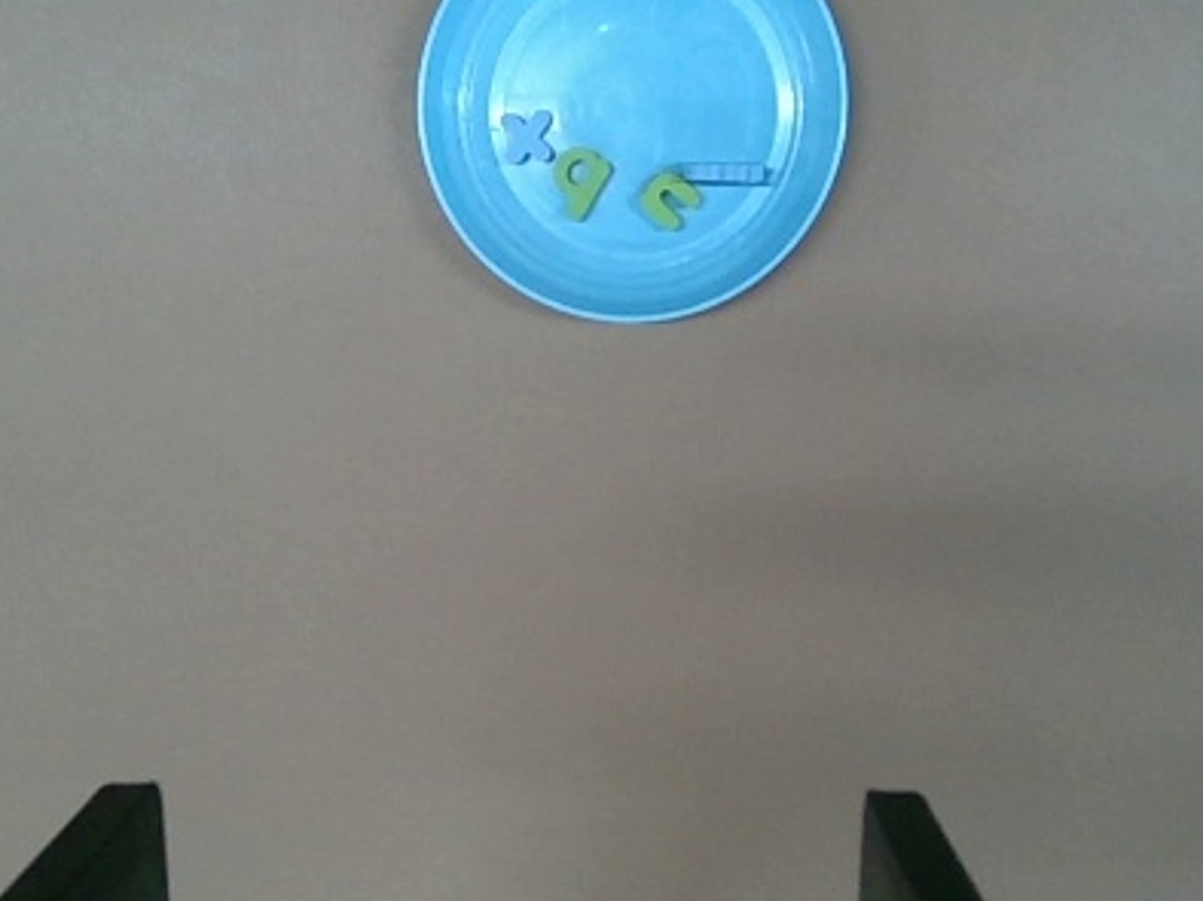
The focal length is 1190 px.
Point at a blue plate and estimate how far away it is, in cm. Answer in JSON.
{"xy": [633, 74], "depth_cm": 56.6}
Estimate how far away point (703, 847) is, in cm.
63.7
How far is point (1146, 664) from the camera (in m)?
0.613
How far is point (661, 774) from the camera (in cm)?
63.0
